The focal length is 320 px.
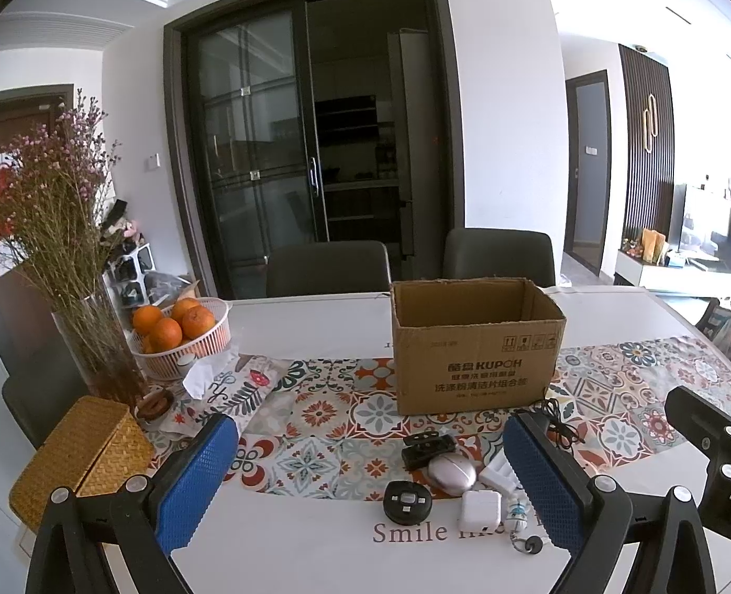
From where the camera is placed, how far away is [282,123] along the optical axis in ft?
4.927

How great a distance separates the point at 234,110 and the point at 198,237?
2.539ft

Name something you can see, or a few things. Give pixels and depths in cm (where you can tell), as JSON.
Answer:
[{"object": "white cube plug", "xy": [480, 508], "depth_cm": 26.7}, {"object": "wicker box", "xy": [80, 455]}, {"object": "silvery oval case", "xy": [451, 472], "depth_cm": 31.6}, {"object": "black round disc", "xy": [407, 502], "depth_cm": 29.0}, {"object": "open cardboard box", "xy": [475, 359], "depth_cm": 38.5}]

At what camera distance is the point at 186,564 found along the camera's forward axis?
0.228m

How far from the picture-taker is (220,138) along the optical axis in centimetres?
153.7

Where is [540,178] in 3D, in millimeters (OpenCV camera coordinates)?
(897, -632, 1419)

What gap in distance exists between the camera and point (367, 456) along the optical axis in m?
0.383

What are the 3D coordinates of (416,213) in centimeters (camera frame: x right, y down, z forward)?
(28.4, -47.6, 177.3)

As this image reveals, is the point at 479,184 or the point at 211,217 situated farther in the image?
the point at 211,217

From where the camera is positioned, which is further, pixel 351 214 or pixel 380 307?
pixel 351 214

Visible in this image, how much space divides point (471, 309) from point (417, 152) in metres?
1.389

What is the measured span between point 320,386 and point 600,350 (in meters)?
0.552

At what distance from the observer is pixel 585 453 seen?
324mm

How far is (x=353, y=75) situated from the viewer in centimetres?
270.9

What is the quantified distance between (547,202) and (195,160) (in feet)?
6.453

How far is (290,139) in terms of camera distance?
5.036 feet

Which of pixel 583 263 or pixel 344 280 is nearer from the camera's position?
pixel 344 280

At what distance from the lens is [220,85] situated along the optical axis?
139.3cm
